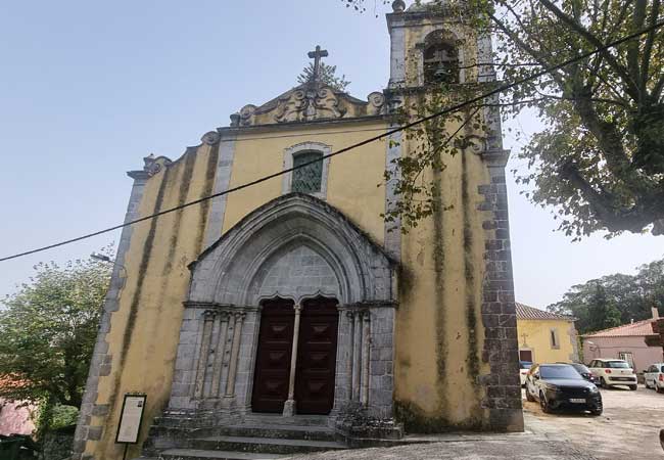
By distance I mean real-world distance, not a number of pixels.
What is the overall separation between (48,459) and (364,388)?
7.92 m

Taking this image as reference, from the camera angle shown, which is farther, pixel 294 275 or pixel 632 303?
pixel 632 303

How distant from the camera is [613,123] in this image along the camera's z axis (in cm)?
661

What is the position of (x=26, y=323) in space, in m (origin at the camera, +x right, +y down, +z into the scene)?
(-9.35, 2.86, 12.73)

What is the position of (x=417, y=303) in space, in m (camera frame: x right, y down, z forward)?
(1.59, 1.36, 7.74)

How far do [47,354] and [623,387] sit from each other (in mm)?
23953

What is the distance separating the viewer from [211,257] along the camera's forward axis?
8602 millimetres

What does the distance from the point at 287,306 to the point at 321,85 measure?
5.37m

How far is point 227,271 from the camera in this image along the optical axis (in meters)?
8.62

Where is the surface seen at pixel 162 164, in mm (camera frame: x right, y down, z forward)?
(-4145, -1616, 10211)

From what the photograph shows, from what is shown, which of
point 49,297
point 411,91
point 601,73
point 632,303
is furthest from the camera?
point 632,303

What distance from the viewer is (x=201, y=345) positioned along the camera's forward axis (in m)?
8.05

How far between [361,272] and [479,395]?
288cm

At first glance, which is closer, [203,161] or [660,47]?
[660,47]

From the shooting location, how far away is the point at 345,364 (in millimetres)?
7664

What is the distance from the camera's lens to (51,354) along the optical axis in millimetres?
12305

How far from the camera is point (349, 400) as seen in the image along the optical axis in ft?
23.6

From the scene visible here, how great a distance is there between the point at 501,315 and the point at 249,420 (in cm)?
503

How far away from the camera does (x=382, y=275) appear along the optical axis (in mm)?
7547

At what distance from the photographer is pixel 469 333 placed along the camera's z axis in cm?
738

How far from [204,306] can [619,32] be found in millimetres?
8655

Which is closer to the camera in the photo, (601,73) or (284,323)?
(601,73)

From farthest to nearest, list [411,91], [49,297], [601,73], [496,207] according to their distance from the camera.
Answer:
[49,297] → [411,91] → [496,207] → [601,73]
